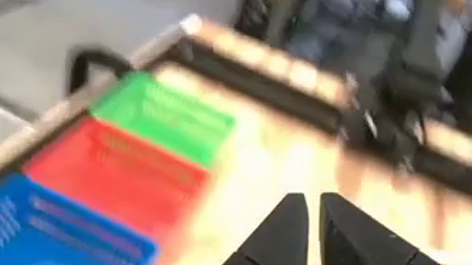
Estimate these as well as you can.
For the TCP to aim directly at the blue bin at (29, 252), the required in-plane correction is 24.0 cm left and 19.3 cm down.
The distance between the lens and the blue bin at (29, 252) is 42.9 cm.
